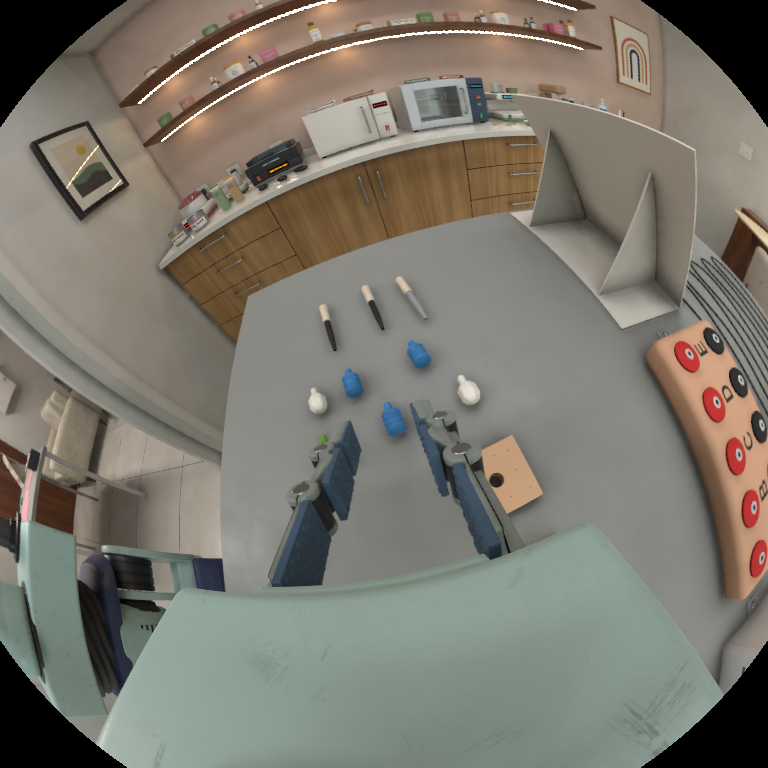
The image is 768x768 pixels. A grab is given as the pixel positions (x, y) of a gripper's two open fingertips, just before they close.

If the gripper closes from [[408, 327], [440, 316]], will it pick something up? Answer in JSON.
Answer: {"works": false, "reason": "off_balance"}

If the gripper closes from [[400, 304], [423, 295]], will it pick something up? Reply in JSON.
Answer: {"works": true}

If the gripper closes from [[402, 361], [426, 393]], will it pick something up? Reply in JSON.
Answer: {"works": false, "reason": "slips"}

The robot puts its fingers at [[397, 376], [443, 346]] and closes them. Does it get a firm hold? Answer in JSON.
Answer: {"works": true}

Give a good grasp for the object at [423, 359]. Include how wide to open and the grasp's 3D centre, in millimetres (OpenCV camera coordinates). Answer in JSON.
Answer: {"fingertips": [[400, 364], [434, 347]], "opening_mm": 39, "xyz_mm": [34, -28, 276]}

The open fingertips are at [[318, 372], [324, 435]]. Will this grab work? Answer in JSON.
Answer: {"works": true}

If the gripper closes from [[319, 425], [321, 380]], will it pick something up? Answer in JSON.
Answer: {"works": true}

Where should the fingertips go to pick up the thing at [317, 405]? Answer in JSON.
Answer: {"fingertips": [[304, 406], [338, 397]]}

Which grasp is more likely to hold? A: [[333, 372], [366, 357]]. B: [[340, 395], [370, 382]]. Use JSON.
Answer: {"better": "B", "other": "misses"}

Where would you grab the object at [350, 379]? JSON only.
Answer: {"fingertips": [[337, 394], [373, 380]]}

